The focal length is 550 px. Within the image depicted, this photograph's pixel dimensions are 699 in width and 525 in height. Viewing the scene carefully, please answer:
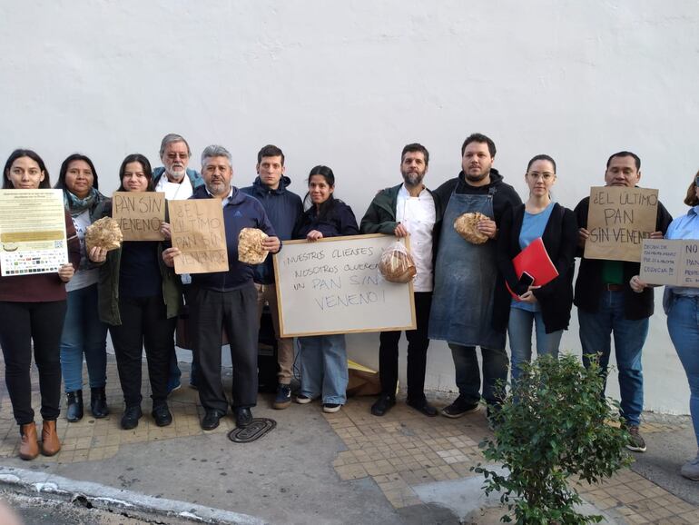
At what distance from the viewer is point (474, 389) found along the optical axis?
468cm

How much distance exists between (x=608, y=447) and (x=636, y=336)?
1605 millimetres

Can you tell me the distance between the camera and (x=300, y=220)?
4.81m

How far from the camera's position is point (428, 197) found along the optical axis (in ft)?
15.0

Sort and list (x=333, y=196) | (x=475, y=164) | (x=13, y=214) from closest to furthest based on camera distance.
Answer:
(x=13, y=214) < (x=475, y=164) < (x=333, y=196)

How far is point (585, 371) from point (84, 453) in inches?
133

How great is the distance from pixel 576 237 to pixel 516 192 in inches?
26.9

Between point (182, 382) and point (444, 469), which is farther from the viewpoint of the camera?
point (182, 382)

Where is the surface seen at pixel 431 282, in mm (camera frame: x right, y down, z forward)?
(689, 171, 4586)

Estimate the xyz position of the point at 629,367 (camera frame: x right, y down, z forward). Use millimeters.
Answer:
(2088, 782, 4074)

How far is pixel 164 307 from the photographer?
4285 millimetres

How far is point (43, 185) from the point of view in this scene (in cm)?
386

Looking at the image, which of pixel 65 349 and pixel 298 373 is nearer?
pixel 65 349

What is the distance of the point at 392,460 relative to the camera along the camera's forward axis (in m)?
3.85

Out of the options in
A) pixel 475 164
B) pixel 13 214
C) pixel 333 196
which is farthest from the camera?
pixel 333 196

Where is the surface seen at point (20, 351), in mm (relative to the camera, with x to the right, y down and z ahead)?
(-2239, 609, 3719)

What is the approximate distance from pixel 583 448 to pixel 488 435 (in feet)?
5.64

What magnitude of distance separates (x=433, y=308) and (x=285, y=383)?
59.6 inches

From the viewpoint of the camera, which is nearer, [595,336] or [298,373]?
[595,336]

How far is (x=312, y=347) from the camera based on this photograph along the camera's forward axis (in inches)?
194

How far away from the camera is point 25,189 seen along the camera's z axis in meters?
3.62

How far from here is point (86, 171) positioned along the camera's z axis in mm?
4125

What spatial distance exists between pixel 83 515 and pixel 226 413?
1.51m
